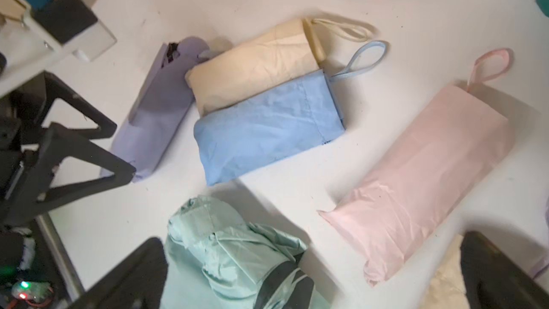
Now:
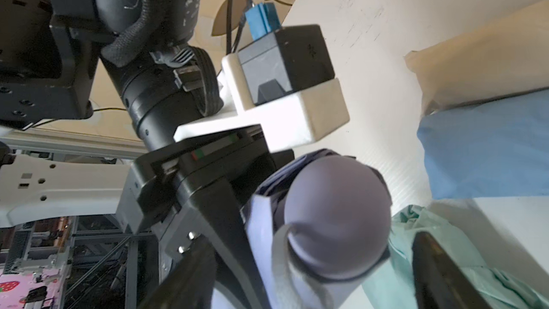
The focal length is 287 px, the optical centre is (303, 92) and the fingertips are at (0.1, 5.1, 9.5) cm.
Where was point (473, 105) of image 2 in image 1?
[232, 105]
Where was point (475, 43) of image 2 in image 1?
[229, 59]
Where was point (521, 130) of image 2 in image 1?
[257, 115]
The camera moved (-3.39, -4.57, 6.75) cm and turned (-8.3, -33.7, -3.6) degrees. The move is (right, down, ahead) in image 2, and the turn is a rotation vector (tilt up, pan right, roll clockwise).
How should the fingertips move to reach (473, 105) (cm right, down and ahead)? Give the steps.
Match in image 1: (232, 105)
Lens distortion: small
With the camera's turn undone = (232, 105) rotated by (8.3, 33.7, 3.6) degrees = (407, 63)
Disparity in x = 407 − 473 = -66 px
Pixels from centre = 407 − 303 = 104 px
Depth = (focal length × move right − pixels from centre × move ahead) ÷ disparity = (287 × (-3.39) − 104 × 6.75) ÷ (-66) = (-972.93 − 702) ÷ (-66) = -1674.93 ÷ (-66) = 25.4 cm
Right of the camera = (x − centre x) × depth ÷ focal length = (473 − 303) × 25.4 ÷ 287 = 15.0 cm
Down from the camera = (y − centre y) × depth ÷ focal length = (105 − 92) × 25.4 ÷ 287 = 1.2 cm
Offset = (right, down, depth) − fingertips = (15.0, 1.2, 25.4) − (0.1, 5.1, 9.5) = (14.9, -3.9, 15.9) cm
Is that point where the fingertips would close? no
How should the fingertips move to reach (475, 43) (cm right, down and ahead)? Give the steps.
Match in image 1: (229, 59)
Lens distortion: small
With the camera's turn undone = (229, 59) rotated by (8.3, 33.7, 3.6) degrees = (408, 14)
Disparity in x = 408 − 475 = -67 px
Pixels from centre = 408 − 303 = 105 px
Depth = (focal length × move right − pixels from centre × move ahead) ÷ disparity = (287 × (-3.39) − 105 × 6.75) ÷ (-67) = (-972.93 − 708.75) ÷ (-67) = -1681.68 ÷ (-67) = 25.1 cm
Right of the camera ≈ 15.1 cm
Down from the camera ≈ -4.0 cm
Offset = (right, down, depth) − fingertips = (15.1, -4.0, 25.1) − (0.1, 5.1, 9.5) = (15.0, -9.1, 15.6) cm
Is that point where the fingertips would close? no
